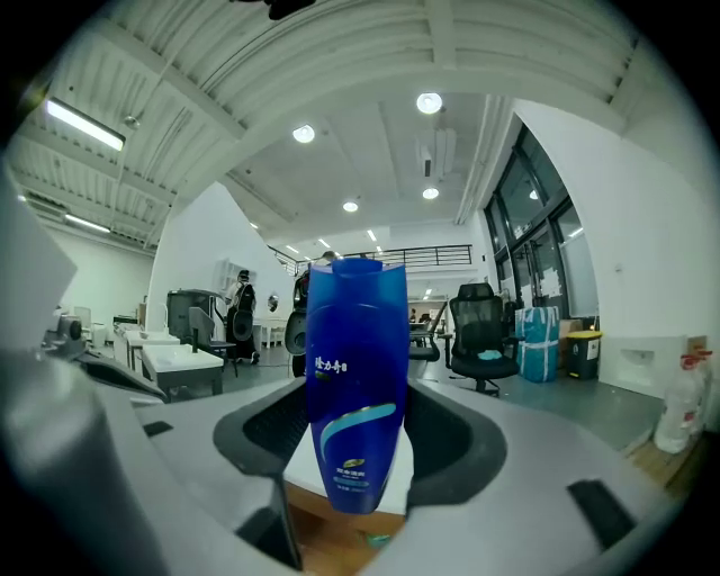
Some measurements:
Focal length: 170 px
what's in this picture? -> A fisheye view of a bright, white-walled workspace, with a blue bottle up close in front of the gripper and office chairs, tables and large windows behind.
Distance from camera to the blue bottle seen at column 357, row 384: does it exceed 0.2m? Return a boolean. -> false
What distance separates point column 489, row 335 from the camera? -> 1.3m
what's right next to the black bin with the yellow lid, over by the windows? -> Cardboard boxes and a blue wrapped bundle are beside it.
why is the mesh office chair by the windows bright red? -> It isn't red, that chair is black.
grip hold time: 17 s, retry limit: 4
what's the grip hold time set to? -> The grip hold time is 17 s.
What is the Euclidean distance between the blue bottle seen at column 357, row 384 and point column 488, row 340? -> 1.7m
